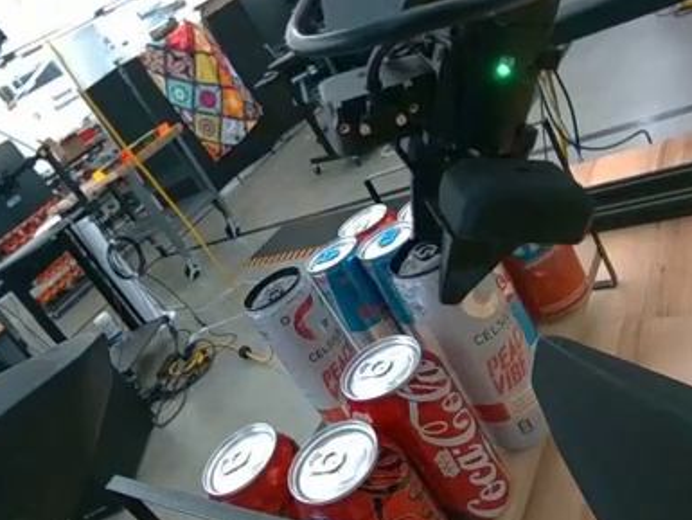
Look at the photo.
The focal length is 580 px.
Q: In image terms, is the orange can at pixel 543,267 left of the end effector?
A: no
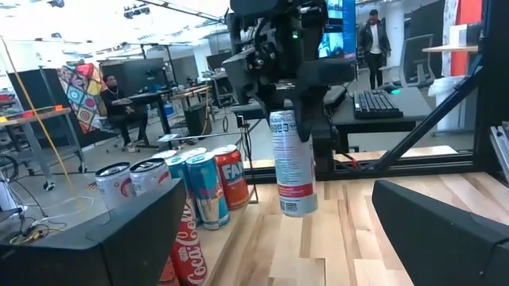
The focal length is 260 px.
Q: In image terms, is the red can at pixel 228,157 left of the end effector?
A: yes
